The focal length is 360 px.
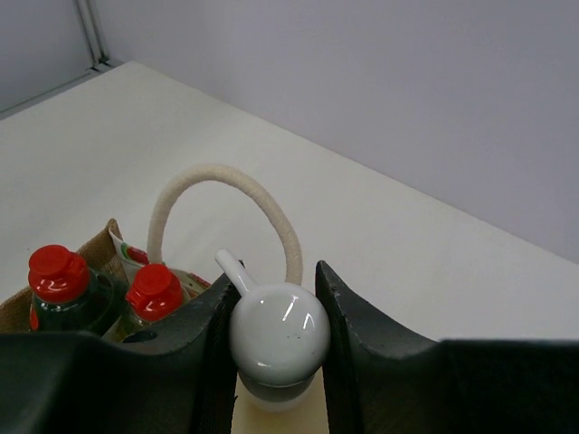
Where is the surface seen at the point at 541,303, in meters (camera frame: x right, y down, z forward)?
(0.342, 0.113, 0.475)

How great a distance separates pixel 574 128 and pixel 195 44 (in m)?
0.587

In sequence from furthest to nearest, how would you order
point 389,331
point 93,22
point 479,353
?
point 93,22, point 389,331, point 479,353

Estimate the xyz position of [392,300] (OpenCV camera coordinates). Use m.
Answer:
(0.130, 0.102, 0.448)

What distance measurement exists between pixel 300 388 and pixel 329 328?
0.066 feet

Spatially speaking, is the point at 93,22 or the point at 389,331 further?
the point at 93,22

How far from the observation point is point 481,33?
1.334 feet

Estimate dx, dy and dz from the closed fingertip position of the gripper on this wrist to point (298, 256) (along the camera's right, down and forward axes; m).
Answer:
(0.009, 0.001, 0.056)

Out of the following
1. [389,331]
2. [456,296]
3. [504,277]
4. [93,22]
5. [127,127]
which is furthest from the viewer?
[93,22]

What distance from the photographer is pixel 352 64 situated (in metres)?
0.508

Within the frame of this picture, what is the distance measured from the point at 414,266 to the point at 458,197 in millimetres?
154

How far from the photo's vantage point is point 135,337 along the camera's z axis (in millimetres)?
75

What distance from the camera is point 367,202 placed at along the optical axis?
55.6 cm

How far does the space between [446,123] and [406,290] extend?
23.9cm

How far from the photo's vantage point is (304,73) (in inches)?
21.91

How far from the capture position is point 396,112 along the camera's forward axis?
1.708 ft

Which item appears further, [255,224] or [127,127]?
[127,127]

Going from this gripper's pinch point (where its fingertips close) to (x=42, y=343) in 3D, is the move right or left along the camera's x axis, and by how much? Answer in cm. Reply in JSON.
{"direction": "left", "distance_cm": 2.0}

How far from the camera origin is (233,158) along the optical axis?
581 millimetres

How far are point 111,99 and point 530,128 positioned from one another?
2.201 feet

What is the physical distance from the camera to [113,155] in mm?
550

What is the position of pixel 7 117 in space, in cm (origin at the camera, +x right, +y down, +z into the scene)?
(-46.4, -16.8, 57.6)

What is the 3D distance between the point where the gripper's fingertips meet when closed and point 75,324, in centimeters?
15.3

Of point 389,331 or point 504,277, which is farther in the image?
point 504,277

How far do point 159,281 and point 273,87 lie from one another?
48.2 centimetres

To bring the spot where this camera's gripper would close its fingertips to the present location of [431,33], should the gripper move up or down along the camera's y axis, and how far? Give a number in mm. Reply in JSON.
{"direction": "up", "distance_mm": 250}

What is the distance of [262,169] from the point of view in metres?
0.574
